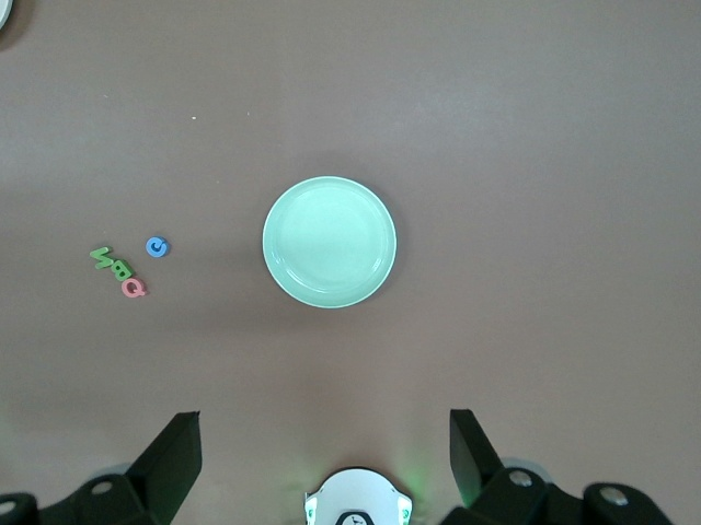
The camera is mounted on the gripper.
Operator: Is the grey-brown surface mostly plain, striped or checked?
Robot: Mostly plain
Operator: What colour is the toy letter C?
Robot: The toy letter C is blue.
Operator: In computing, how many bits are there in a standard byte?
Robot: A standard byte has eight bits.
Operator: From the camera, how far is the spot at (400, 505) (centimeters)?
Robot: about 72.1 centimetres
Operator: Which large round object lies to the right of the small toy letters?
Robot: A plate lies to the right of the toy letters.
